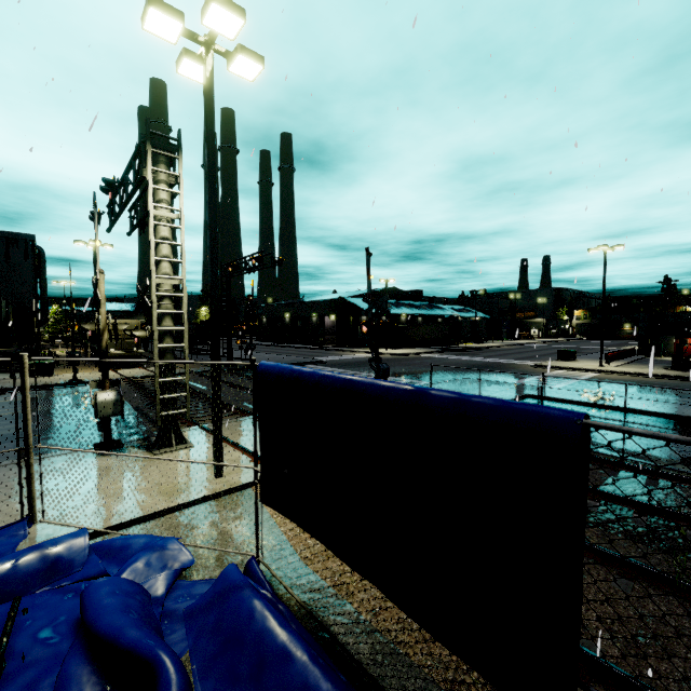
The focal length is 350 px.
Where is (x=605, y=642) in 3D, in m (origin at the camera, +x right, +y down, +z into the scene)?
(2.91, 3.33, 3.87)

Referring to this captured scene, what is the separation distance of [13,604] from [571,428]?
6.39 metres

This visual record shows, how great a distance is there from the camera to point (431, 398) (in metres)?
2.71

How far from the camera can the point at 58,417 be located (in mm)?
14625

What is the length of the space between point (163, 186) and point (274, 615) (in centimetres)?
1037

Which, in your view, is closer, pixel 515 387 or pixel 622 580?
pixel 622 580

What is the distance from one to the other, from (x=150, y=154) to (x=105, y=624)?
32.9 ft

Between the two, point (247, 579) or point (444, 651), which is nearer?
point (444, 651)

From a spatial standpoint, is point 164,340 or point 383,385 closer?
point 383,385

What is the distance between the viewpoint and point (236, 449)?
32.7 ft

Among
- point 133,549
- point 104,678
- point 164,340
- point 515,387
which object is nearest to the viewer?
point 104,678

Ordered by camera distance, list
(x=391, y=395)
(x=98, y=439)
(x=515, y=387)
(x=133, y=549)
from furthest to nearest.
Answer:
(x=515, y=387) → (x=98, y=439) → (x=133, y=549) → (x=391, y=395)

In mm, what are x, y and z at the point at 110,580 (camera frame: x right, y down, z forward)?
(-2987, 2987, 4395)

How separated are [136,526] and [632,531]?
895 cm

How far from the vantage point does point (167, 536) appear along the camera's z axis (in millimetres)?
6133

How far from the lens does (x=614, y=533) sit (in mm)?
6059

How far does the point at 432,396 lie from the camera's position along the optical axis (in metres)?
2.71

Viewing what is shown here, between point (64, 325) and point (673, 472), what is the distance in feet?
95.1

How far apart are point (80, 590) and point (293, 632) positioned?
330cm

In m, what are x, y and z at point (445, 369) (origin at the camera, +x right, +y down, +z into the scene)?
(8.57, 2.09, 29.66)

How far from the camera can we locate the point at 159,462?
906 cm

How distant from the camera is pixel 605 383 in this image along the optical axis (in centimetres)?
2238

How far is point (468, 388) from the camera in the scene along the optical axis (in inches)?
770
